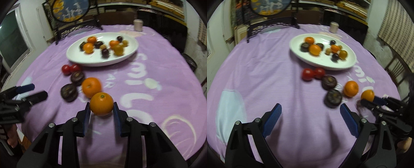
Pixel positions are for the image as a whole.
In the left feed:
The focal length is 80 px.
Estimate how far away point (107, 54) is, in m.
0.220
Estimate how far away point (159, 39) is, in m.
0.302
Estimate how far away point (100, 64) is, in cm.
18.8
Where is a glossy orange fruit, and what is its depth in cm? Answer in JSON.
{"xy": [102, 105], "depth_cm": 10.2}
